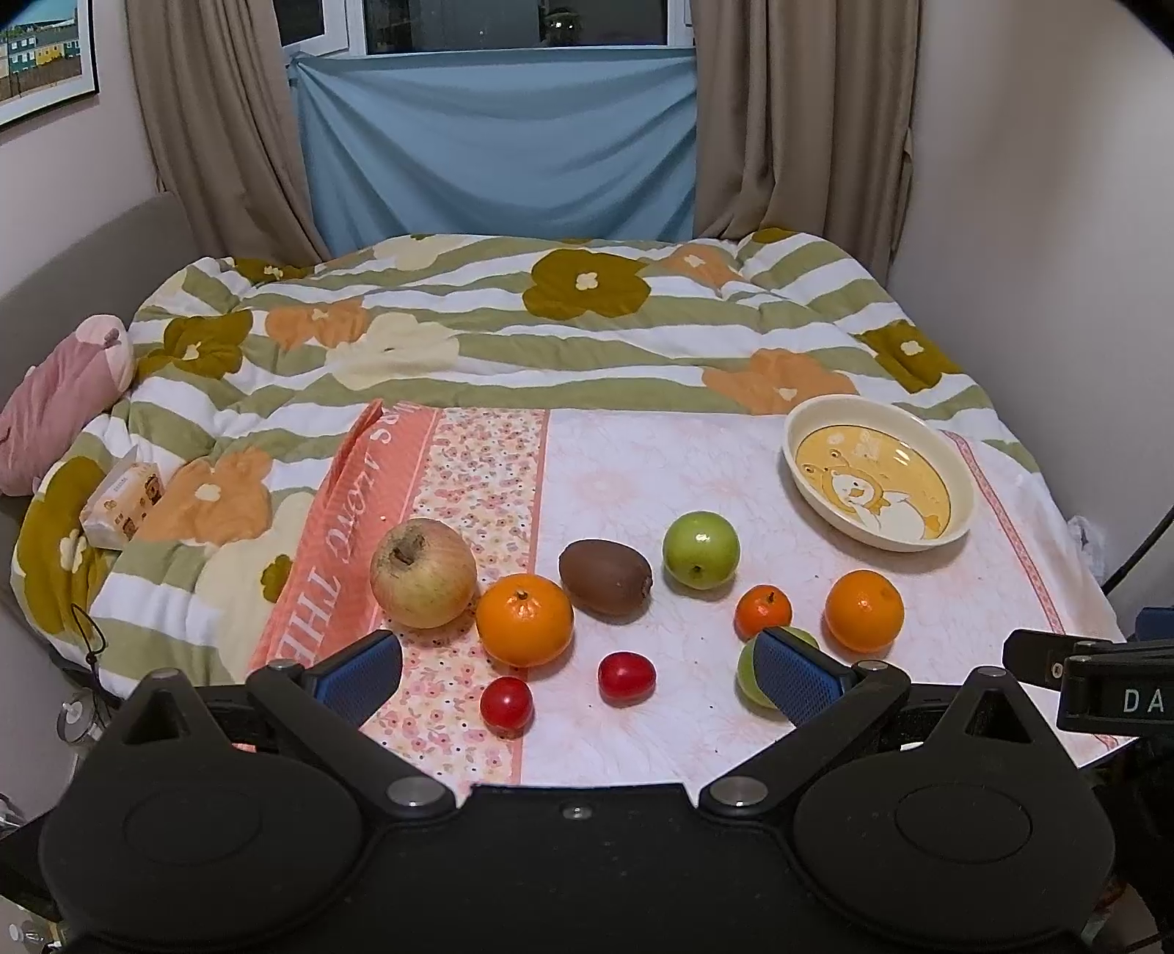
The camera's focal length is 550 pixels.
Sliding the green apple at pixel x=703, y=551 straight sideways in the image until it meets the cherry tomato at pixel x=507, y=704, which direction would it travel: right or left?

Left

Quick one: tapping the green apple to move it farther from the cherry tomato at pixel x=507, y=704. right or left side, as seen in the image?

Left

